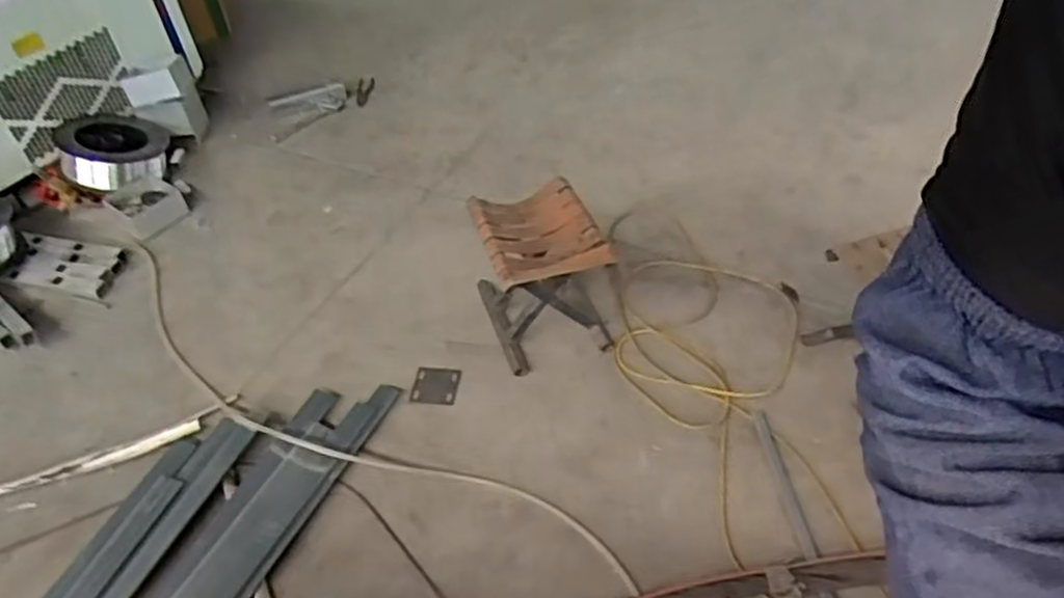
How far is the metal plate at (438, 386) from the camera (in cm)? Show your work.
Endpoints: (411, 386), (459, 386)
Actual size ≈ 10.6 cm
Apparent size = 459 - 411 = 48 px
Focal length ≈ 750 px
Depth = focal length × actual size / apparent size = 750 × 10.6 / 48 = 165.6 cm
